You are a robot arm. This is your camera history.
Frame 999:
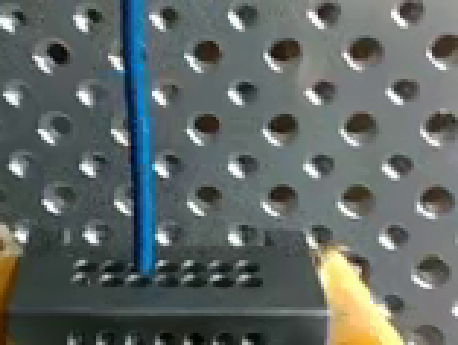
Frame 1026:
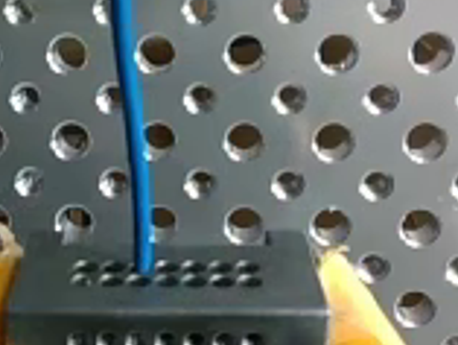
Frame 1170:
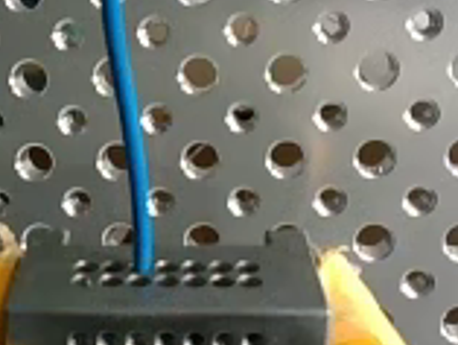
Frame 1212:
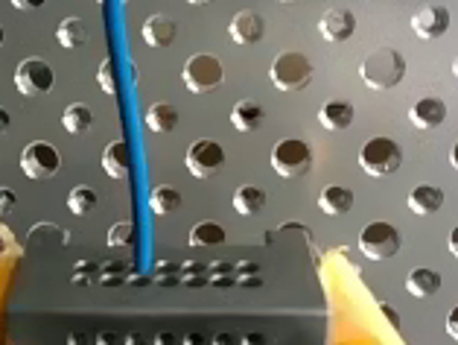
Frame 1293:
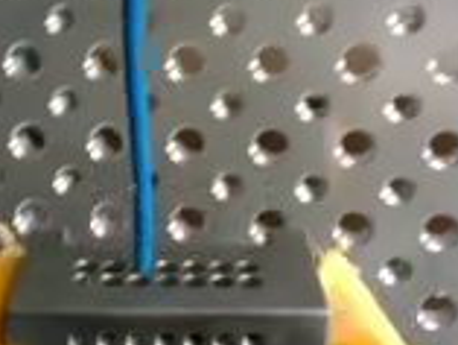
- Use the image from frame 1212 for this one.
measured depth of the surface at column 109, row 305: 11 centimeters
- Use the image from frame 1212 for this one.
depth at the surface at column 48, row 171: 21 centimeters
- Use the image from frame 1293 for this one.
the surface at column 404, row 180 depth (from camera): 21 centimeters
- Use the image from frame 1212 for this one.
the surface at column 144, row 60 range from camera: 20 centimeters
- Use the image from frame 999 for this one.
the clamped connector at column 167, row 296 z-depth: 11 centimeters
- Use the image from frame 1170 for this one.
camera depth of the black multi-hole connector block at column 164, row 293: 11 centimeters
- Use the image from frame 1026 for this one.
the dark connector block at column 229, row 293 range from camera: 11 centimeters
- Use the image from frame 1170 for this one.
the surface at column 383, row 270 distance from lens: 21 centimeters
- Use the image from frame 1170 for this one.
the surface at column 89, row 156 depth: 21 centimeters
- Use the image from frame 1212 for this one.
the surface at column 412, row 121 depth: 20 centimeters
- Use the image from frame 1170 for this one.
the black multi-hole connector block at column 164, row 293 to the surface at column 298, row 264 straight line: 2 centimeters
